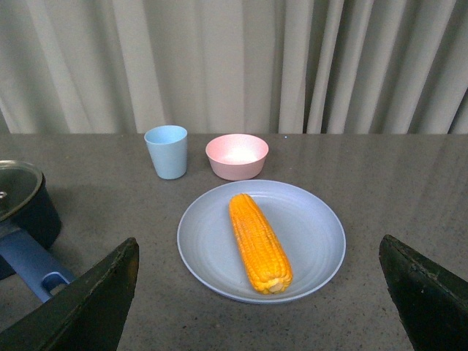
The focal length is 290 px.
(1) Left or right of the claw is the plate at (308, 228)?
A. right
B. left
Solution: A. right
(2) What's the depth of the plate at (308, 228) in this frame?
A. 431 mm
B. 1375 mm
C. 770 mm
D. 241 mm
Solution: A. 431 mm
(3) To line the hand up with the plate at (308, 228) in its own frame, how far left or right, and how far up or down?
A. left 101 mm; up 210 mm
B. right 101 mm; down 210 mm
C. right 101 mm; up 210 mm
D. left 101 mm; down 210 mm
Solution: B. right 101 mm; down 210 mm
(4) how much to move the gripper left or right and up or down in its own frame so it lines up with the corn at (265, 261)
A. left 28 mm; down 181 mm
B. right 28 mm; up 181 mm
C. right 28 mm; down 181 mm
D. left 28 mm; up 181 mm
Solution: C. right 28 mm; down 181 mm
